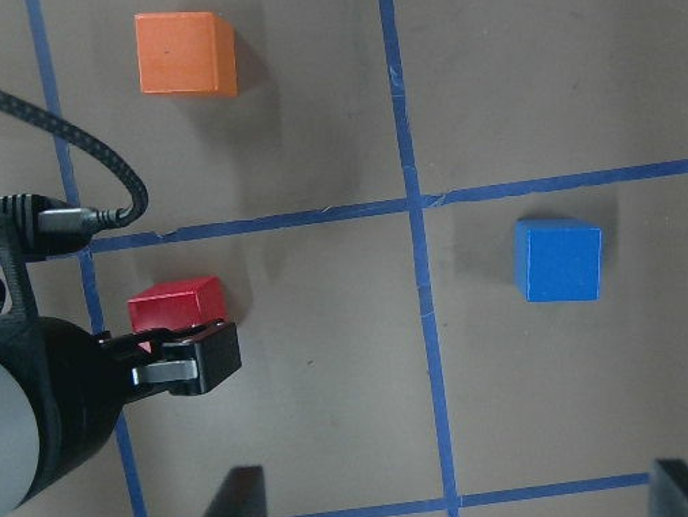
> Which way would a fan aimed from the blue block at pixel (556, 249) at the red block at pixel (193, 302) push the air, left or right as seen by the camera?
left
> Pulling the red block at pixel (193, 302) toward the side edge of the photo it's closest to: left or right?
left
